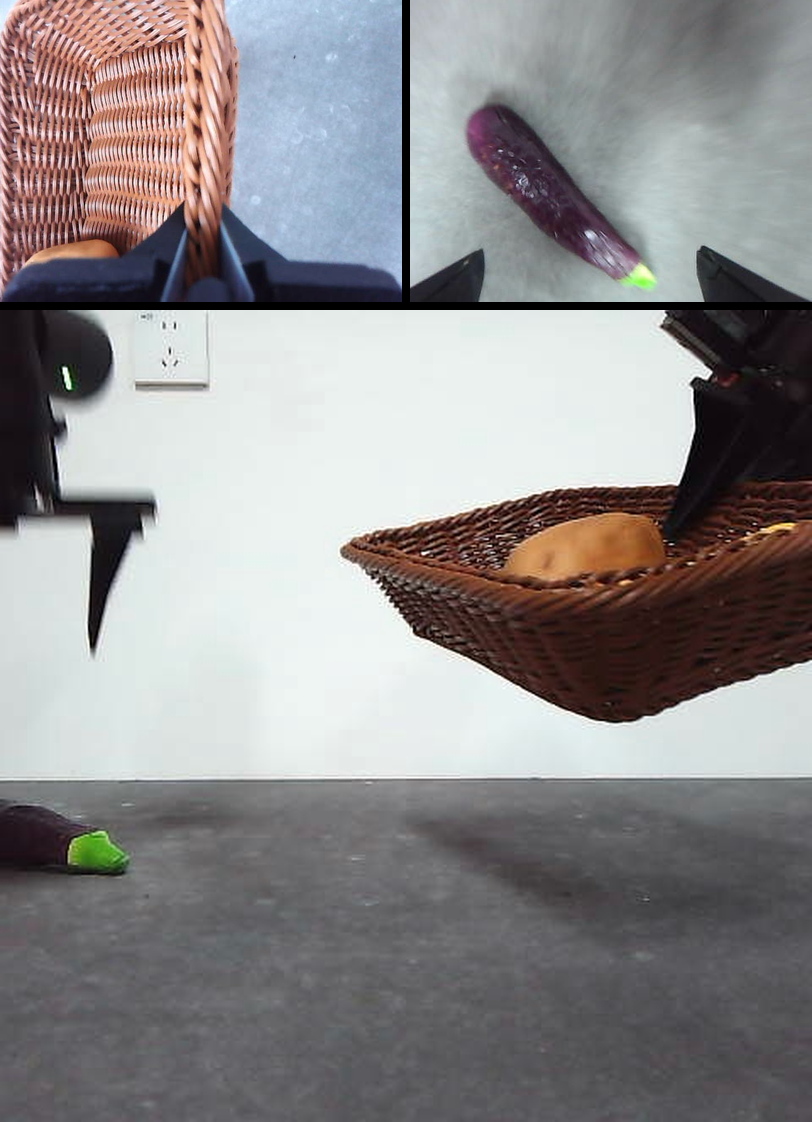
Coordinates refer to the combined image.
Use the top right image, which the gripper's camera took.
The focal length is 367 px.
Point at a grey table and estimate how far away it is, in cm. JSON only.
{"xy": [748, 111], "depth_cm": 28.3}
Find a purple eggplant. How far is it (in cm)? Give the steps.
Location: (549, 201)
Opposite edges: (475, 112), (620, 282)
Size in the image = sqrt((620 - 475)**2 + (282 - 112)**2) = 223 px
Actual size ~ 15.6 cm
Depth = focal length * actual size / size in the image = 367 * 15.6 / 223 = 25.7 cm
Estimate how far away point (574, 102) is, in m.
0.270
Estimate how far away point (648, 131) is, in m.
0.277
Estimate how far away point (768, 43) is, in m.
0.281
